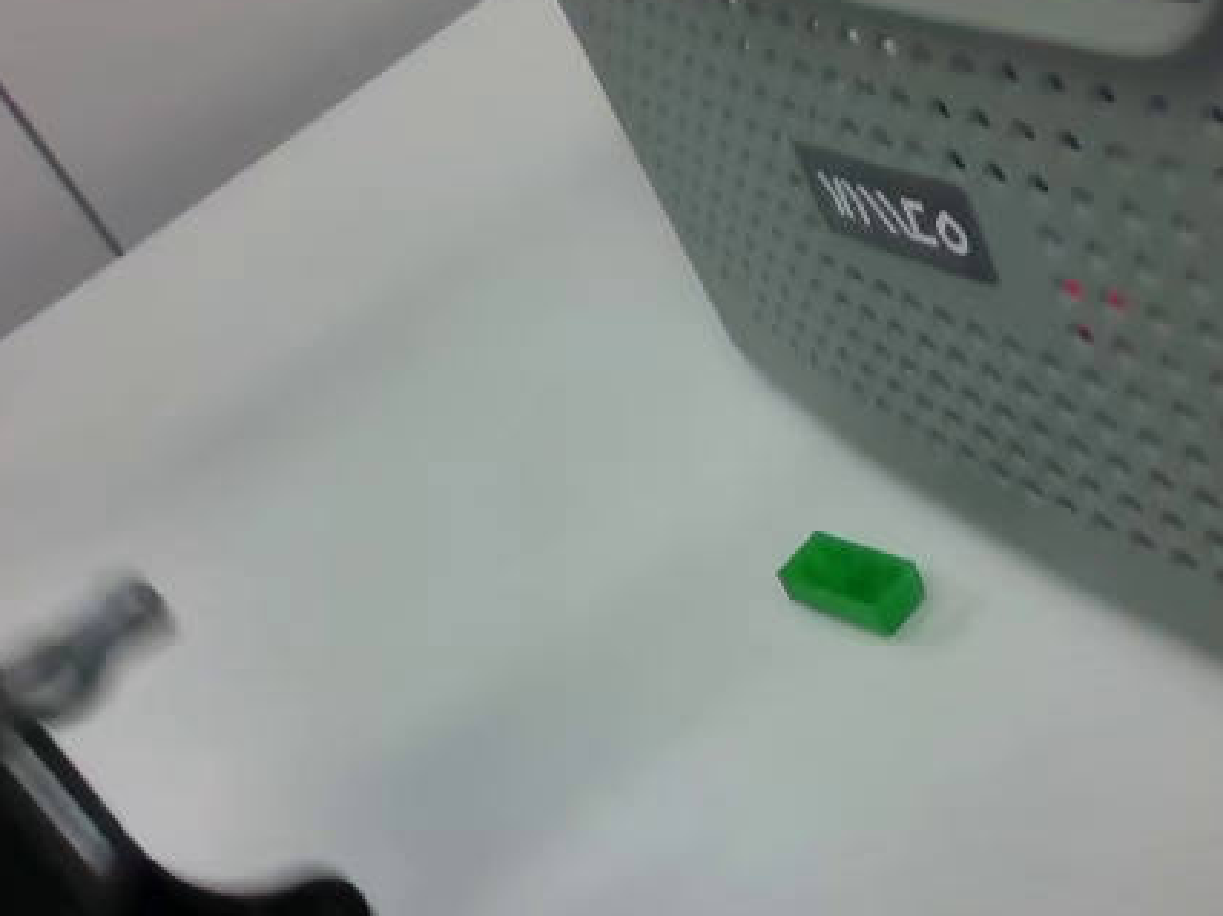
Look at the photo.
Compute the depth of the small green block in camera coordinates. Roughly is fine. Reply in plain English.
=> The depth is 15 inches.
